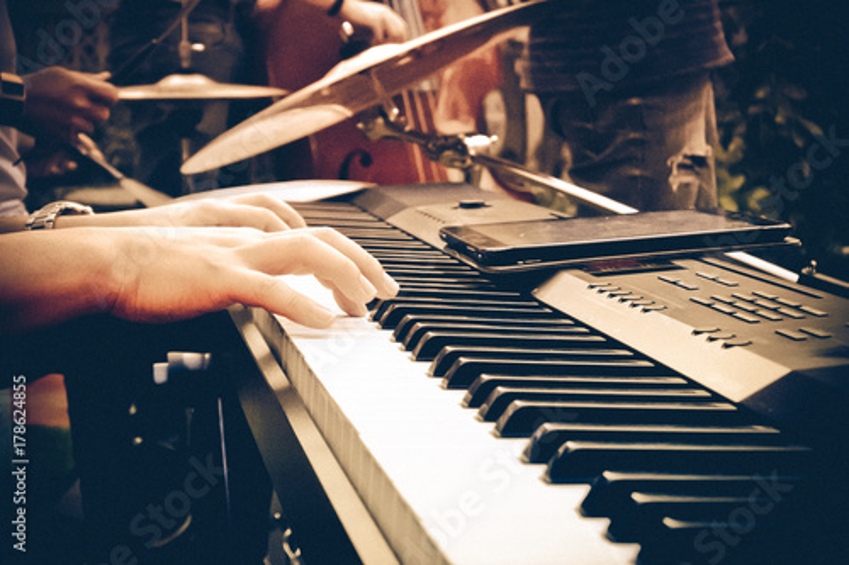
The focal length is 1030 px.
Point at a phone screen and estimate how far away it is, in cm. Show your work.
Pixel: (608, 234)
Endpoints: (449, 245), (788, 228)
Apparent size = √((788 - 449)² + (245 - 228)²) = 339 px
Real size ≈ 16.1 cm
Distance from the camera = focal length × real size / apparent size = 1030 × 16.1 / 339 = 48.9 cm
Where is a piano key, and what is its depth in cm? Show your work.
Pixel: (674, 458)
Endpoints: (549, 462), (810, 458)
Apparent size = √((810 - 549)² + (462 - 458)²) = 261 px
Real size ≈ 8.5 cm
Distance from the camera = focal length × real size / apparent size = 1030 × 8.5 / 261 = 33.5 cm
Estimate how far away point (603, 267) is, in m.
0.480
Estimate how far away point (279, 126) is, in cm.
62.2
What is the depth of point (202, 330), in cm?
56.0
